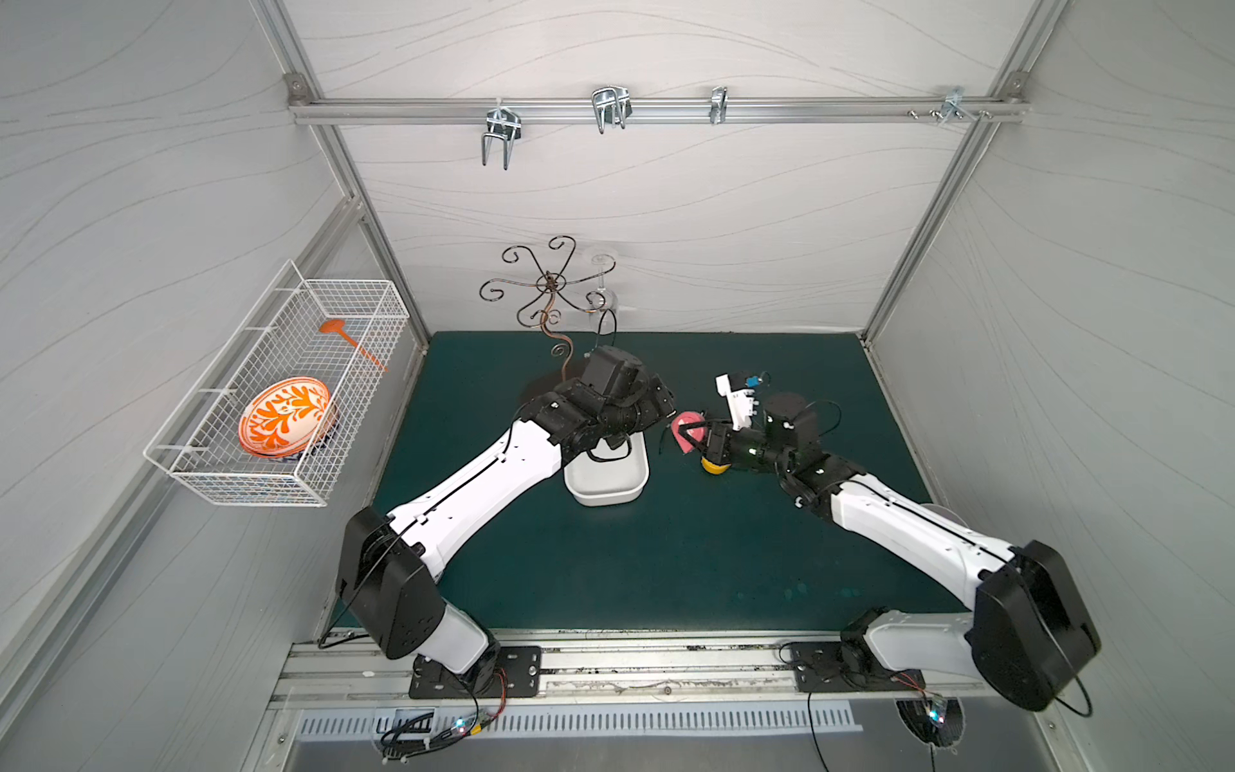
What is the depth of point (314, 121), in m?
0.806
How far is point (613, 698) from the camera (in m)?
0.729
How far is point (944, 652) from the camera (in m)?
0.528
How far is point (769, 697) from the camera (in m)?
0.733
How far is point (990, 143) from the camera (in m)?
0.871
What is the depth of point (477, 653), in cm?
62.6
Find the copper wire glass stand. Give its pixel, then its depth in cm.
(553, 285), 88.2 cm
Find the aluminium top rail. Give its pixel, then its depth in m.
(481, 110), 0.795 m
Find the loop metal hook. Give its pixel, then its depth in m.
(611, 105), 0.781 m
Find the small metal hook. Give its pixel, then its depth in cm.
(718, 107), 80.0 cm
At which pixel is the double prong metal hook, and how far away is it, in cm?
(503, 121), 79.3 cm
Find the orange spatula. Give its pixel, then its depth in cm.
(335, 325), 79.4 cm
